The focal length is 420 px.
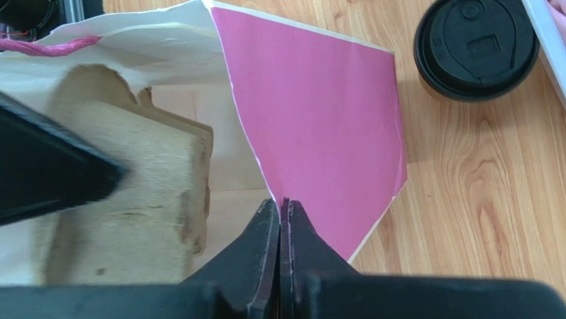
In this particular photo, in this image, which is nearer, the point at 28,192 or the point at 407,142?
the point at 28,192

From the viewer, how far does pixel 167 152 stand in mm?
145

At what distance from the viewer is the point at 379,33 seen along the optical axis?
423 mm

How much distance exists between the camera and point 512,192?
396 mm

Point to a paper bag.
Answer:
[313,113]

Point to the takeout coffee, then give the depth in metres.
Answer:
(476,42), 0.311 metres

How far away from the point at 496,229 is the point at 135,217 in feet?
1.183

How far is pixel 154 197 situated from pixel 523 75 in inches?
11.35

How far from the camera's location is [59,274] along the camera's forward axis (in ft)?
0.452

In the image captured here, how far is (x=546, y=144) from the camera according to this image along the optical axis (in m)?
0.392

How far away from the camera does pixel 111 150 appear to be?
0.140m

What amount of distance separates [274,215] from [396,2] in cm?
36.1

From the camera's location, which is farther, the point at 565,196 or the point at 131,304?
the point at 565,196

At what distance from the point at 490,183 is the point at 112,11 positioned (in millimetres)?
443

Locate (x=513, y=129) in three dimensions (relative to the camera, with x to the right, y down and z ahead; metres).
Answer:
(0.217, -0.028, 0.398)

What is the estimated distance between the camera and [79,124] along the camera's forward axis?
5.39 inches

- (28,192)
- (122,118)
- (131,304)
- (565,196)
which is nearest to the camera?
(131,304)

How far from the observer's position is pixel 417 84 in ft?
1.363

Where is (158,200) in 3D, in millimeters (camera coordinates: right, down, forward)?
(-43, 14, 144)
